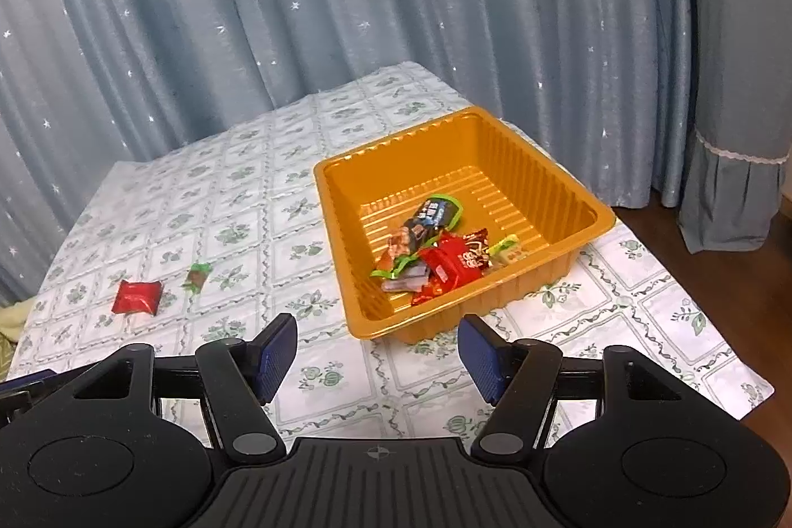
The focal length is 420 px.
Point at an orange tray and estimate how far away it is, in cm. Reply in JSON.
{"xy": [464, 155], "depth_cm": 50.6}
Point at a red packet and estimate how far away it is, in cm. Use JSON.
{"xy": [136, 295], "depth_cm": 45.9}
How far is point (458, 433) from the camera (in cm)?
26.1
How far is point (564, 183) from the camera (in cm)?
33.4
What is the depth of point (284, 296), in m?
0.423
